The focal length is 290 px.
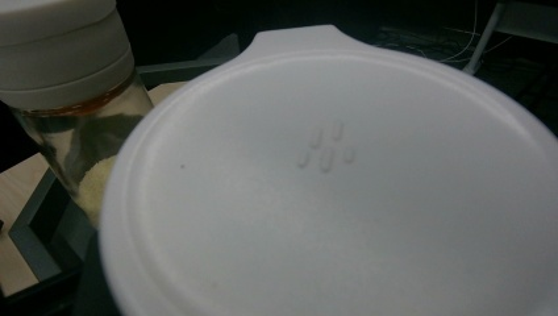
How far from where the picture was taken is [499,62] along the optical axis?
1.924 metres

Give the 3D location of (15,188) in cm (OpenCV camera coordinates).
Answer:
(-33.9, 4.0, 36.5)

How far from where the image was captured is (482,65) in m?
1.915

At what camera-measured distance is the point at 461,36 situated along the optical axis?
212.5 cm

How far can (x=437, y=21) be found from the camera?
7.063 ft

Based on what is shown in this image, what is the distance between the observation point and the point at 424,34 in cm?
219.9

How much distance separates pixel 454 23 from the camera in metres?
2.107

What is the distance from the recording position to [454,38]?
83.87 inches

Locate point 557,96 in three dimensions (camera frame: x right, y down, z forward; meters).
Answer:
(1.540, -0.337, 1.574)

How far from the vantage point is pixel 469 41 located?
6.886 feet

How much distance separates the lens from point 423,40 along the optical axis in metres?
2.155

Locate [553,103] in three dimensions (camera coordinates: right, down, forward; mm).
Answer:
(1483, -293, 1536)
